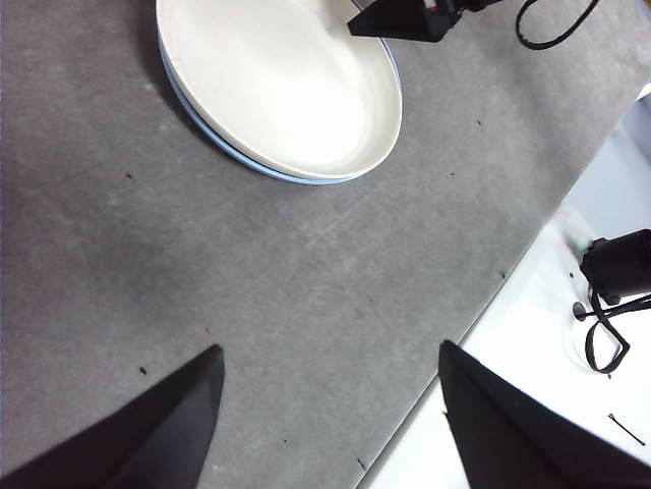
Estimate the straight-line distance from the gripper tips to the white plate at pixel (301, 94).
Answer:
About 299 mm
